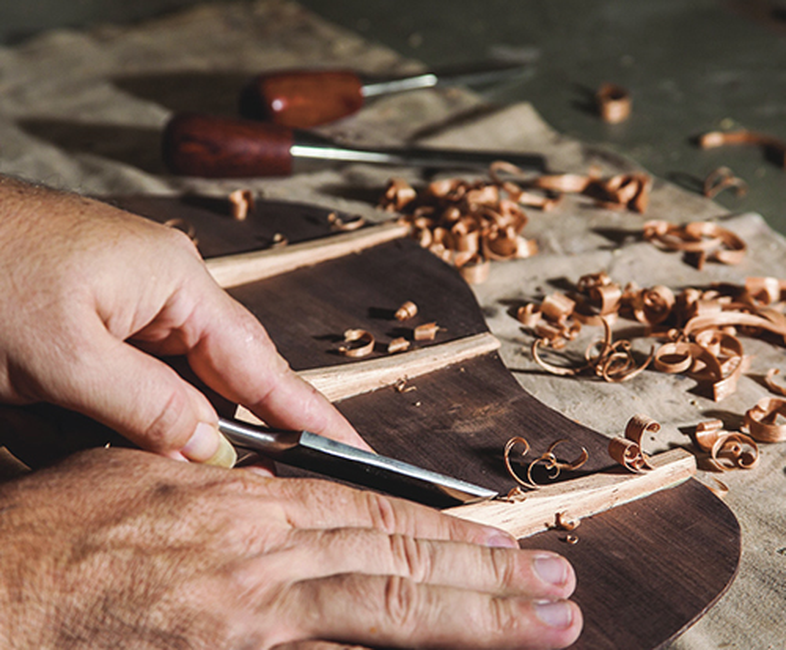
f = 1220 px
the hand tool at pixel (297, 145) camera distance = 64 cm
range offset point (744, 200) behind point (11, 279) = 29 cm
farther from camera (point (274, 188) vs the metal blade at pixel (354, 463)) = Point (274, 188)
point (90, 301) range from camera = 37 cm
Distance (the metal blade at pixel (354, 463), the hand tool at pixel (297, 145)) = 29 cm
